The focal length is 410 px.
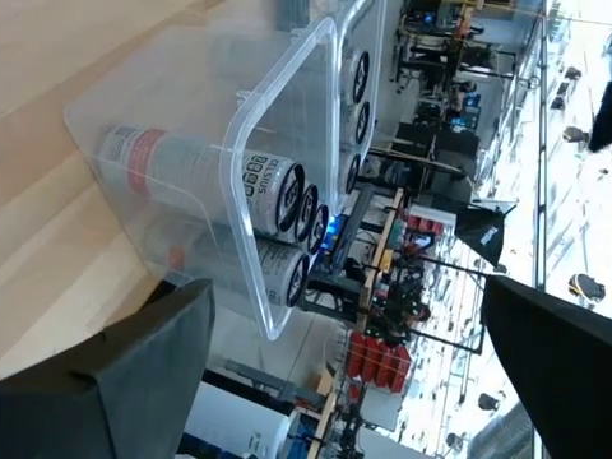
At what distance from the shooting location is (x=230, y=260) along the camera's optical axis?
32.8cm

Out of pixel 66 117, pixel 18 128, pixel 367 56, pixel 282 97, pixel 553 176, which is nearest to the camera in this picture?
pixel 18 128

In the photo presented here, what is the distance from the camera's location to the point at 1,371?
0.293 meters

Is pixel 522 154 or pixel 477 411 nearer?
pixel 477 411

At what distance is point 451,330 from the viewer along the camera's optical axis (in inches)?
162.52

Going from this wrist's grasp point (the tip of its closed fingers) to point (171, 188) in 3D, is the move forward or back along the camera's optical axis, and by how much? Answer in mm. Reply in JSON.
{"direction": "forward", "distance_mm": 188}

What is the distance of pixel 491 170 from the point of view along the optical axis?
5.053 m

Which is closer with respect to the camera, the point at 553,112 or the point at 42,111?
the point at 42,111

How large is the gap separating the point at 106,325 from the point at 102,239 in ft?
0.291

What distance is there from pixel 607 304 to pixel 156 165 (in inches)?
168.41

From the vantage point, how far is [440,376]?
4.276 m

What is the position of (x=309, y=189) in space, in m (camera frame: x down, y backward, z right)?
(-0.033, -0.345, 0.003)

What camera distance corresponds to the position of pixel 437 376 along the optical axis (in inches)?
168.54

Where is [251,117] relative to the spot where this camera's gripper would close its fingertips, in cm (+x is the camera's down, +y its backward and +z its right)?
(-8.2, -13.0, -4.1)

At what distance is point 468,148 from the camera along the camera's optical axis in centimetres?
439.0

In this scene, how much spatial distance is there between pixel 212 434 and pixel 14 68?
983 mm

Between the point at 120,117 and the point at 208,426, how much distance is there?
908 mm

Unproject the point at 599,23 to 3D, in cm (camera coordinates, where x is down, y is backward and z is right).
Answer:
(-227.3, -456.8, 324.7)

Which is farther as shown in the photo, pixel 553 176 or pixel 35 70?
pixel 553 176

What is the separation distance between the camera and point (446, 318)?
4168 millimetres

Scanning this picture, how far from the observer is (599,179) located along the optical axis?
13.484 ft

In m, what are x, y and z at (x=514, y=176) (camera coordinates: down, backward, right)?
(-0.631, -4.950, 2.481)

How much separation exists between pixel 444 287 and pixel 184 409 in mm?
4405

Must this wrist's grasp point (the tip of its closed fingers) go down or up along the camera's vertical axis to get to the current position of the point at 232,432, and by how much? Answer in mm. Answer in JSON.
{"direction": "down", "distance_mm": 473}

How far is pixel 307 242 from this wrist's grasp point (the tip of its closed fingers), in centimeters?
28.2

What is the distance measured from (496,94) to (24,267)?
18.736 ft

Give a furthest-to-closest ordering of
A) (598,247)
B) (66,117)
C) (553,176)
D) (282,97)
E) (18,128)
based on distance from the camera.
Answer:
(553,176), (598,247), (282,97), (66,117), (18,128)
